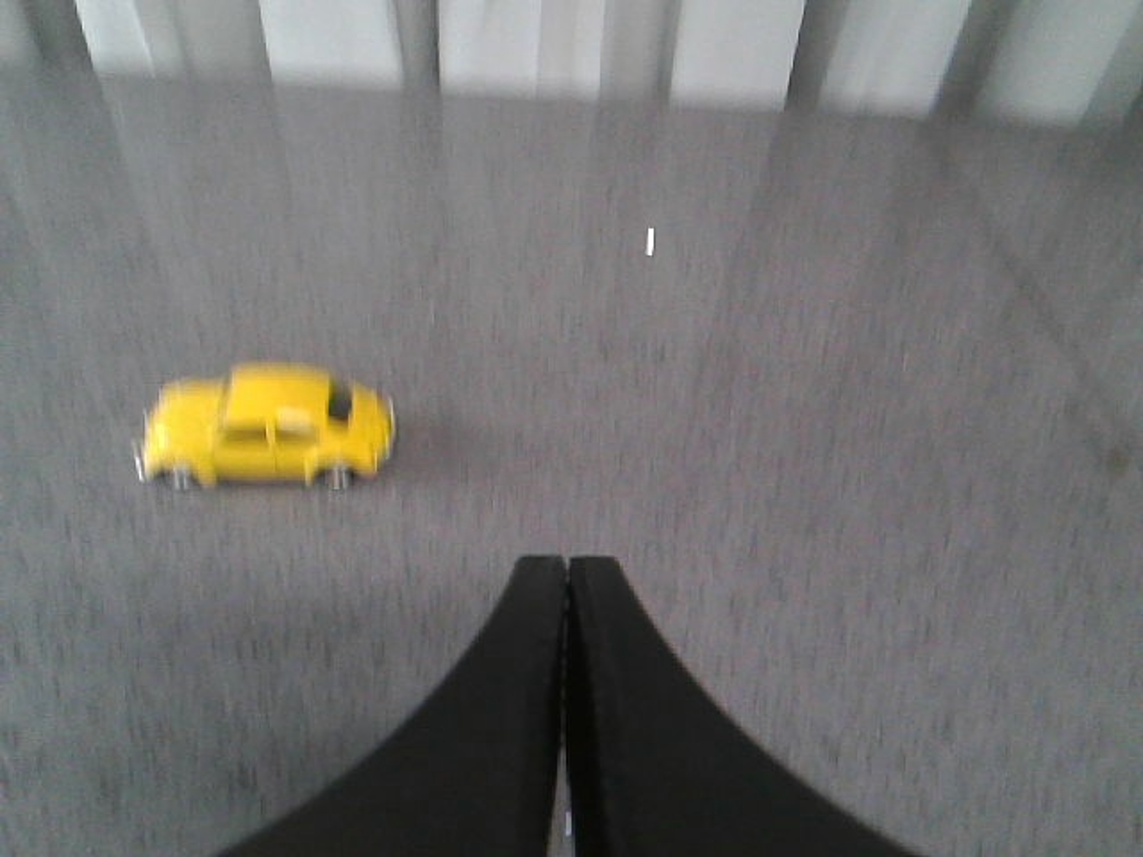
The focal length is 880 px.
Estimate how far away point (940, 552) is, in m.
0.407
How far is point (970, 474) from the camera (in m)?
0.444
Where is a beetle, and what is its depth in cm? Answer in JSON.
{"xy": [268, 431], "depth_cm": 38.3}
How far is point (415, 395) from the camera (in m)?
0.451
